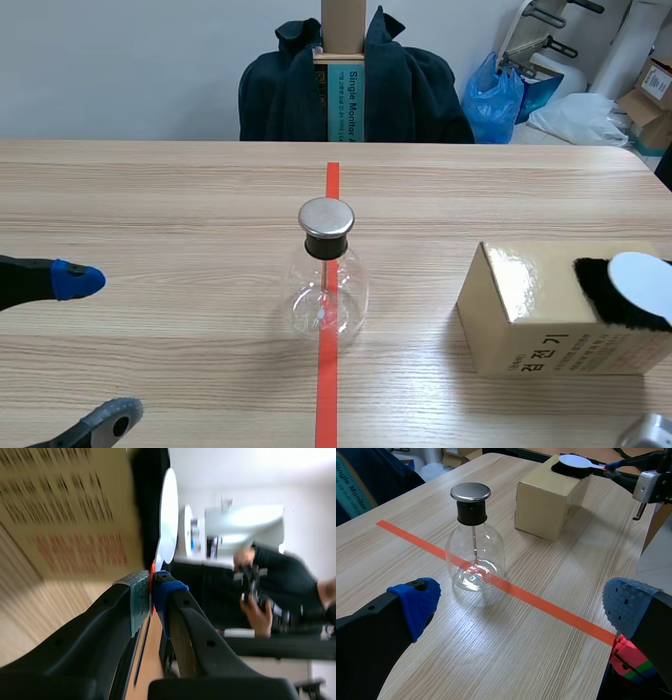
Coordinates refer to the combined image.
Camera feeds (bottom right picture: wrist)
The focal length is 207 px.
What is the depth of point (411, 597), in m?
0.087
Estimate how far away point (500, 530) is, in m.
0.453
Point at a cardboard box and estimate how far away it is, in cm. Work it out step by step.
Pixel: (546, 506)
Edge pixels: (525, 531), (562, 475)
Apparent span = sqrt((562 - 525)^2 + (531 - 475)^2) = 67 px
Actual span: about 12.9 cm
Depth = focal length * actual span / apparent span = 207 * 12.9 / 67 = 39.9 cm
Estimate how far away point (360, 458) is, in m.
0.501
